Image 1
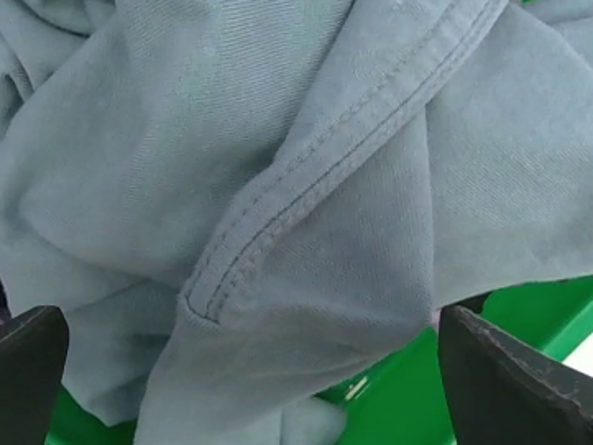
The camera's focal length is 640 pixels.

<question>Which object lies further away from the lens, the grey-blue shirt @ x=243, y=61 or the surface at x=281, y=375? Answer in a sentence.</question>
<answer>Of the grey-blue shirt @ x=243, y=61 and the surface at x=281, y=375, the camera is farther from the surface at x=281, y=375.</answer>
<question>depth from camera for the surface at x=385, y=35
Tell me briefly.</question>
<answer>The surface at x=385, y=35 is at a depth of 11.9 cm.</answer>
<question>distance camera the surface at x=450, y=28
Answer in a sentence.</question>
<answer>Relative to the camera, the surface at x=450, y=28 sits at a depth of 12.3 cm.</answer>
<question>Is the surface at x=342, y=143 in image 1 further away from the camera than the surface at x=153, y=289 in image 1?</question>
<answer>no</answer>
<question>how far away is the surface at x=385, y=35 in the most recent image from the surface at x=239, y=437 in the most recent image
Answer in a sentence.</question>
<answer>A string stretched from the surface at x=239, y=437 in the most recent image to the surface at x=385, y=35 in the most recent image would measure 17.4 cm.</answer>
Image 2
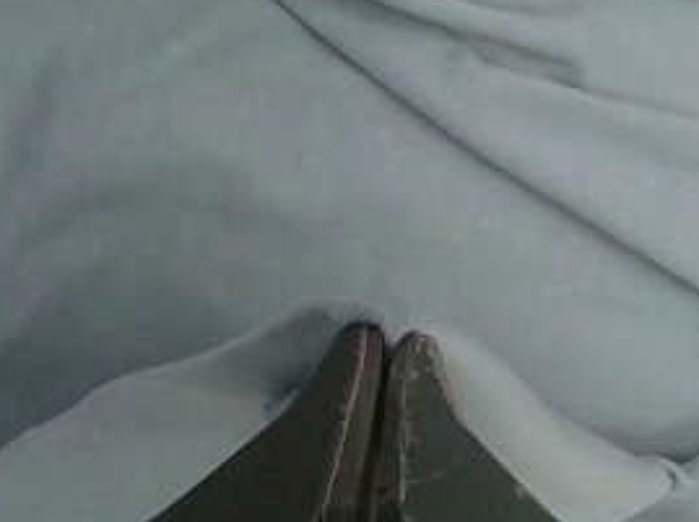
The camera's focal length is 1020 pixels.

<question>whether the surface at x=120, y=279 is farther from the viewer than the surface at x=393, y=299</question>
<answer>no</answer>
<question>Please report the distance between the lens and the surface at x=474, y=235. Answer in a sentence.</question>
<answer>The z-distance from the camera to the surface at x=474, y=235 is 33.6 cm.</answer>
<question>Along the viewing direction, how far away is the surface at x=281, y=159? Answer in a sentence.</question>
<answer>From where the picture was taken, the surface at x=281, y=159 is about 30.1 cm away.</answer>
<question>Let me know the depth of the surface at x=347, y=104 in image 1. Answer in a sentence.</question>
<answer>The depth of the surface at x=347, y=104 in image 1 is 12.0 cm.</answer>
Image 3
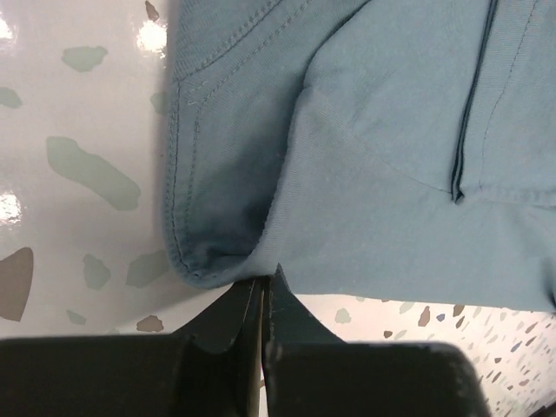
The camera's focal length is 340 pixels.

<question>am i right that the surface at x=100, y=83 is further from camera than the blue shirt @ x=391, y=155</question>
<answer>no</answer>
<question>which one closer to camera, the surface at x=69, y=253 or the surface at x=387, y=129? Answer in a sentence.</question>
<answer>Comparing the surface at x=69, y=253 with the surface at x=387, y=129, the nearer to the camera is the surface at x=69, y=253.</answer>
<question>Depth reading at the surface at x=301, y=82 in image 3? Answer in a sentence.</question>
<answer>The surface at x=301, y=82 in image 3 sits 12.6 cm from the camera.</answer>
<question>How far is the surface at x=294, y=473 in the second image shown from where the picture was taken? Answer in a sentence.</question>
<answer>The surface at x=294, y=473 in the second image shown has a depth from the camera of 9.3 cm.</answer>
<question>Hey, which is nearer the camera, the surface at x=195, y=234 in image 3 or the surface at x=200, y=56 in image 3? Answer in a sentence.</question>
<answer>From the camera's viewpoint, the closer of the surface at x=195, y=234 in image 3 and the surface at x=200, y=56 in image 3 is the surface at x=200, y=56 in image 3.</answer>
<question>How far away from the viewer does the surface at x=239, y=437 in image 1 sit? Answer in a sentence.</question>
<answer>The image puts the surface at x=239, y=437 in image 1 at a depth of 24.3 cm.</answer>
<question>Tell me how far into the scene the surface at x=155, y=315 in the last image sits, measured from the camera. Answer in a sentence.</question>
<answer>By my estimate, the surface at x=155, y=315 in the last image is 13.7 cm from the camera.</answer>
